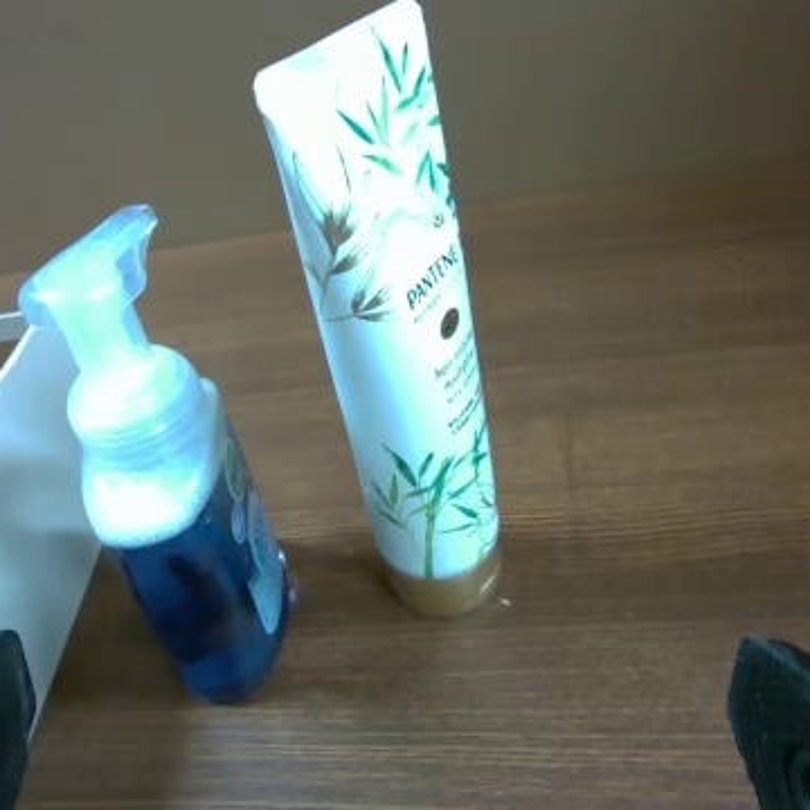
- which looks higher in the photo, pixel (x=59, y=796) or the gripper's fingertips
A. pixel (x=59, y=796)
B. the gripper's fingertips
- B.
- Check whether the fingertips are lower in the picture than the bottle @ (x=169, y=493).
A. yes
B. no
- A.
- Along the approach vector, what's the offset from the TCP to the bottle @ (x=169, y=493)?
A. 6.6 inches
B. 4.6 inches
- B.
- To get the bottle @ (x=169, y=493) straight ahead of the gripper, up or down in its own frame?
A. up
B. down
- B.
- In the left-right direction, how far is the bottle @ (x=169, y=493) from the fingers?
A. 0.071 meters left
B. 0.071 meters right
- A.
